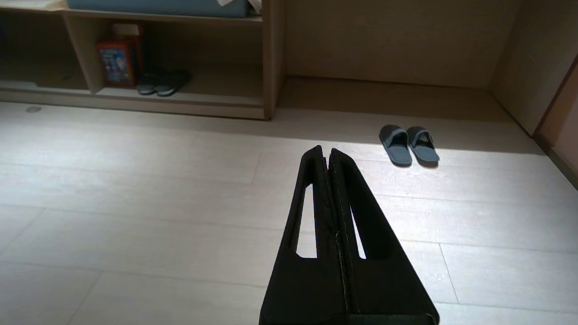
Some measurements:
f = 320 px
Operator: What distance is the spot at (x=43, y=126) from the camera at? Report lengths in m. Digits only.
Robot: 1.4
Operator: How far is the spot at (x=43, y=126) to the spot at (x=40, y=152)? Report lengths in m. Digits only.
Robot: 0.2
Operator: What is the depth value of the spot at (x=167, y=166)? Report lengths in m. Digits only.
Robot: 1.2
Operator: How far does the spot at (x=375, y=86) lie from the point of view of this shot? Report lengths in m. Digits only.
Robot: 1.8
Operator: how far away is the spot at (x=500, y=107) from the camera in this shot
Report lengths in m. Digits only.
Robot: 1.6
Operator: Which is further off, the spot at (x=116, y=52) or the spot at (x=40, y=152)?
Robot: spot at (x=116, y=52)
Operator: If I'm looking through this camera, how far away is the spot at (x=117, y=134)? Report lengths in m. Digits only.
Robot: 1.4
